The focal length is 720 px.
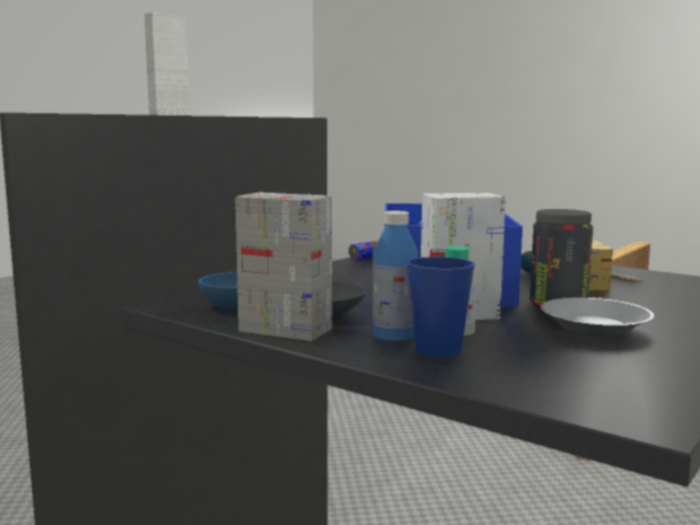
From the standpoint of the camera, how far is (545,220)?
40.70 inches

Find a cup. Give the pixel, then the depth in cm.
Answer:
(439,303), 81.7 cm

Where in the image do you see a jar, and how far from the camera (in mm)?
(560, 255), 1025 mm

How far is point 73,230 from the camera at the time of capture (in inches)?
50.14

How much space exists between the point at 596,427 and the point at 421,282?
0.26 metres

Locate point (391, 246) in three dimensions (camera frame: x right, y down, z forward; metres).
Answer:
(0.050, -0.019, 0.883)

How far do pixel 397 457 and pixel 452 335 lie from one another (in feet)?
5.59

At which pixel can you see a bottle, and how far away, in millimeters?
(393, 279), 885 millimeters

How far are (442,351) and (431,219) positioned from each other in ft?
0.69

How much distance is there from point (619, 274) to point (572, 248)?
0.947ft

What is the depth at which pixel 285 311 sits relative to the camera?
2.954ft

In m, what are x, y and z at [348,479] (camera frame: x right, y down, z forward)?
(-0.005, 0.686, 2.285)

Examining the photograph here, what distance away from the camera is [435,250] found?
96.5 cm

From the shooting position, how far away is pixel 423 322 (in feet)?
2.73

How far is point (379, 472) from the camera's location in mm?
2330

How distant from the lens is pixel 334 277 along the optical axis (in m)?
1.27

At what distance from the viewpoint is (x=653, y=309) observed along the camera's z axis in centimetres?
105.3

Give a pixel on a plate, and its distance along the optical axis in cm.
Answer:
[596,314], 100.1 cm
